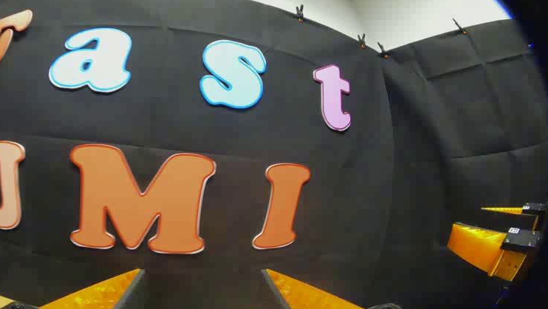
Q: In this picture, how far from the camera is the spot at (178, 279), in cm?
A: 56.8cm
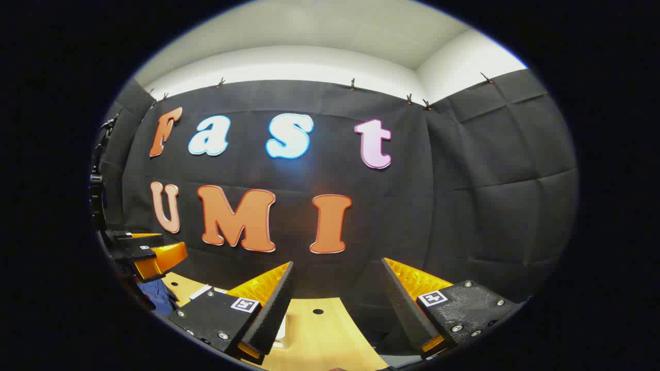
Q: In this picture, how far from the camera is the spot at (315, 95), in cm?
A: 77.8cm
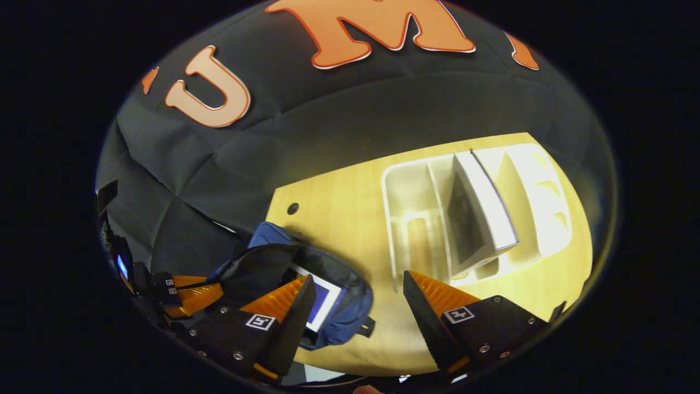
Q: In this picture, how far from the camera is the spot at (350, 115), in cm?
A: 37.8cm
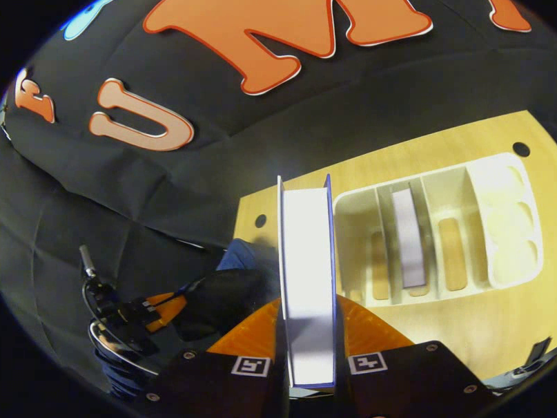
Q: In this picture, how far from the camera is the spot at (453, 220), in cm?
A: 38.0cm
